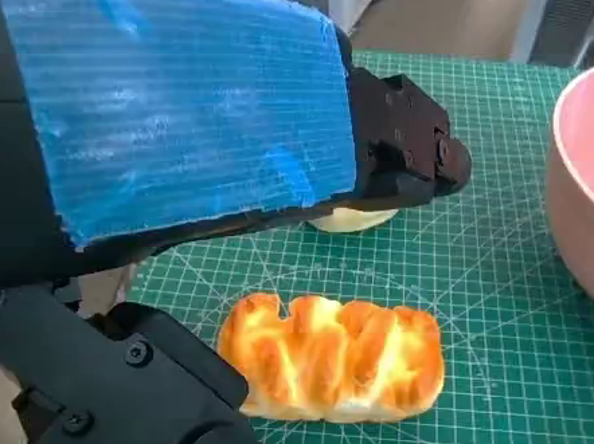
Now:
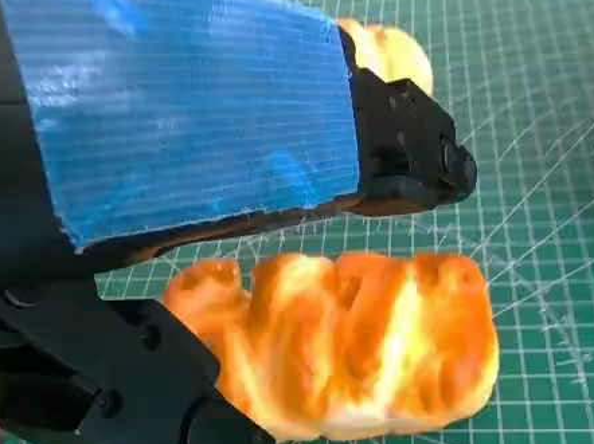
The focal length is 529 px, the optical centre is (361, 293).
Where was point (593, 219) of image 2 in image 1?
[507, 295]
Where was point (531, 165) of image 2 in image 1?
[471, 251]
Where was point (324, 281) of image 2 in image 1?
[341, 317]
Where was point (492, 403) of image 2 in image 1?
[433, 408]
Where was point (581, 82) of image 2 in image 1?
[510, 195]
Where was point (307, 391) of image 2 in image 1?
[326, 386]
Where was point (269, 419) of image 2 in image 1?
[298, 402]
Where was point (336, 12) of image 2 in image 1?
hidden
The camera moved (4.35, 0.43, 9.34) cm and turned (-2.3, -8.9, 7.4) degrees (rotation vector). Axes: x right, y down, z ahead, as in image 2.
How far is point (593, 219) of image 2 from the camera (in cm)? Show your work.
In image 1: (507, 295)
Lens distortion: small
Corrected for the turn = (507, 295) rotated by (2.3, 8.9, -7.4) degrees = (598, 248)
Parallax in y = 248 - 219 = 29 px
Pixels from centre = 248 - 293 = -45 px
Depth = (focal length * move down - pixels from centre * move ahead) / parallax = (529 * 0.43 - (-45) * 9.34) / 29 = (227.47 - (-420.3)) / 29 = 647.77 / 29 = 22.3 cm
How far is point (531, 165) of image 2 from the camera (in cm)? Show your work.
In image 1: (471, 251)
Lens distortion: small
Corrected for the turn = (471, 251) rotated by (2.3, 8.9, -7.4) degrees = (553, 207)
Parallax in y = 207 - 165 = 42 px
Pixels from centre = 207 - 293 = -86 px
Depth = (focal length * move down - pixels from centre * move ahead) / parallax = (529 * 0.43 - (-86) * 9.34) / 42 = (227.47 - (-803.24)) / 42 = 1030.71 / 42 = 24.5 cm
